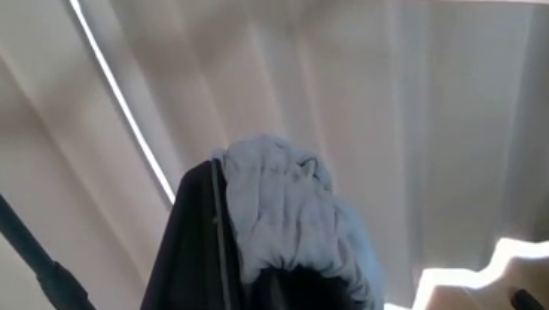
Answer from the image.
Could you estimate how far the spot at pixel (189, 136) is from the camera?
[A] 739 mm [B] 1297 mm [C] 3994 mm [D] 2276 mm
A
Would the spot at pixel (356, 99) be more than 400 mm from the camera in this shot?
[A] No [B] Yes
B
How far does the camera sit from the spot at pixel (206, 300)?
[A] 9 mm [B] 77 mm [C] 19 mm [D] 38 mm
B
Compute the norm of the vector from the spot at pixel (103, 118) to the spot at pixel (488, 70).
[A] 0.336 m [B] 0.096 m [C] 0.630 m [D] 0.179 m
C
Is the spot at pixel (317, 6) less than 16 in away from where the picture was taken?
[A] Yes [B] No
B
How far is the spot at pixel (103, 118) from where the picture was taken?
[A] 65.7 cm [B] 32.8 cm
A
